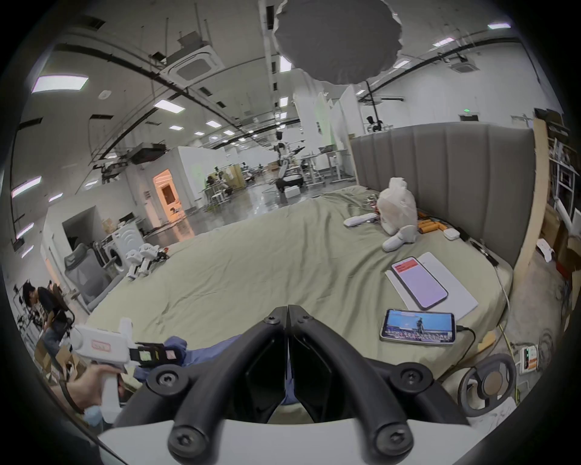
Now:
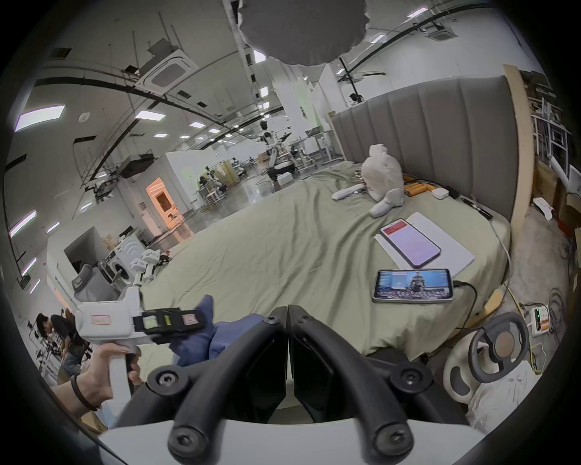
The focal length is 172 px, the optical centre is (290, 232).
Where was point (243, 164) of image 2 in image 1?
[252, 170]
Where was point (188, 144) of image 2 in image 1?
[202, 142]
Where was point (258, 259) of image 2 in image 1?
[264, 278]
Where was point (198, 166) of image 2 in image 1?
[208, 165]
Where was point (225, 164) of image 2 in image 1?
[235, 168]
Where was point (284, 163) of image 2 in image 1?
[294, 176]
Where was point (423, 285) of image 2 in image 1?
[429, 327]
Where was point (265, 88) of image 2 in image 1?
[285, 98]
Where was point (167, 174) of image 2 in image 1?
[176, 167]
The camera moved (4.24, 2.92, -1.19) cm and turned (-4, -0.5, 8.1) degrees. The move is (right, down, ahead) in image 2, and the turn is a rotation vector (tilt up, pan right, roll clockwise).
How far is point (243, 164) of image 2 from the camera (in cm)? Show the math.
Same point in image 1: (252, 170)
Lens distortion: too large to triangulate
Depth by eye: about 661.7 cm
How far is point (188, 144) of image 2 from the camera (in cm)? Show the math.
Same point in image 1: (202, 142)
Lens distortion: too large to triangulate
Depth by eye: about 618.1 cm
